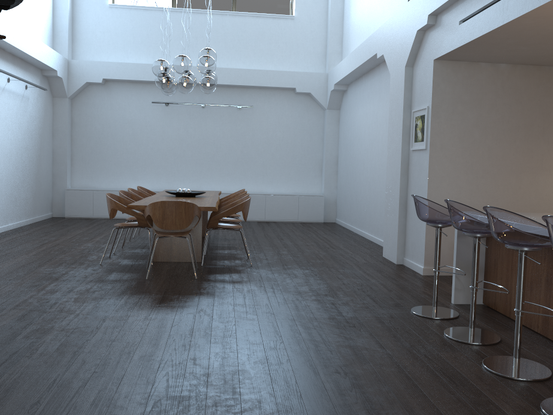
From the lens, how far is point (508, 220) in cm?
311

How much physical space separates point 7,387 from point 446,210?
3.27m

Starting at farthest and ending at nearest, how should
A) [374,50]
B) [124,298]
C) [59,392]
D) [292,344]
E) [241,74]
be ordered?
[241,74]
[374,50]
[124,298]
[292,344]
[59,392]

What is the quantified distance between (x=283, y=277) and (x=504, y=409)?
3348 mm

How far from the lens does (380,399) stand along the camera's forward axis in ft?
9.27

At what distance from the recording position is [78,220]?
11.0 m

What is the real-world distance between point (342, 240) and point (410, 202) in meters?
2.45

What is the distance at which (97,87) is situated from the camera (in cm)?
1166

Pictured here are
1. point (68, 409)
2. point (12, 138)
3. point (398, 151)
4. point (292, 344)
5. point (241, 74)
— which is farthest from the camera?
point (241, 74)

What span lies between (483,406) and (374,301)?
7.14 feet

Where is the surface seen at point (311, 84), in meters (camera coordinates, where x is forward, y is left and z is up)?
(11.81, -0.78, 2.75)

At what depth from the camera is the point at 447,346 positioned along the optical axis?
3.72 metres

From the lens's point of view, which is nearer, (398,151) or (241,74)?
(398,151)

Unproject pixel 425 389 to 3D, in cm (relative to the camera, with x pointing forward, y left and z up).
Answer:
(297, -83, -102)

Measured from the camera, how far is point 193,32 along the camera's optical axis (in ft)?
38.6

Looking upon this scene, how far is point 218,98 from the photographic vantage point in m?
11.9

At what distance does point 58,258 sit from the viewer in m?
6.63

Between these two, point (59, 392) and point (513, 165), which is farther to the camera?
point (513, 165)

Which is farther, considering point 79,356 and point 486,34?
point 486,34

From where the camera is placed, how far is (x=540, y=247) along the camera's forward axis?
3.11 meters

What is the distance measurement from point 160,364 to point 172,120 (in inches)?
364

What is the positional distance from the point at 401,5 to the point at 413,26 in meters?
0.64

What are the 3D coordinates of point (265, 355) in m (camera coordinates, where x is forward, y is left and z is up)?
(3.45, 0.07, -0.95)
